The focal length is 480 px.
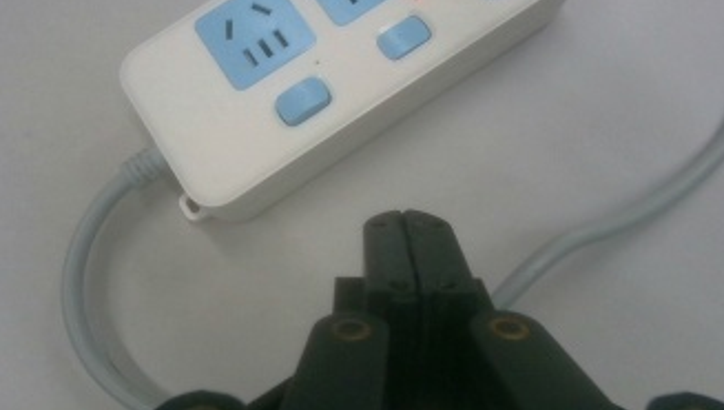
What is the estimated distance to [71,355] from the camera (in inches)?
7.06

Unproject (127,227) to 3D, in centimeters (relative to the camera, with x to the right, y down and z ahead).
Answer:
(-9.3, 0.9, 18.9)

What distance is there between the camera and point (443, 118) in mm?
194

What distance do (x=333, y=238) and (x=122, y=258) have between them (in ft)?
0.27

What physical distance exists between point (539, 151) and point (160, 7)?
172 millimetres

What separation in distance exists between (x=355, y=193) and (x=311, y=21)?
65 millimetres

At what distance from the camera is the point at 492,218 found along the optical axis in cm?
18.5

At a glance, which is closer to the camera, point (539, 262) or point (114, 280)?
point (539, 262)

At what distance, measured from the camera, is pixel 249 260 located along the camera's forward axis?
7.28 inches

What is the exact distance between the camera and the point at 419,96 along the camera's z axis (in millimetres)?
182

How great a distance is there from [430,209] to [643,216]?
0.243 feet

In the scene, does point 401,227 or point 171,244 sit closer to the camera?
point 401,227

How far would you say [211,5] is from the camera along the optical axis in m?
0.18

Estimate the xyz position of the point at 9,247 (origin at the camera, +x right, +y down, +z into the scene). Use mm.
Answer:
(-140, 17, 190)

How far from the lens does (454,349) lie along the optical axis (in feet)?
0.26

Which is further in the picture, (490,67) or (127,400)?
(490,67)

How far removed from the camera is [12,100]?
0.20 m
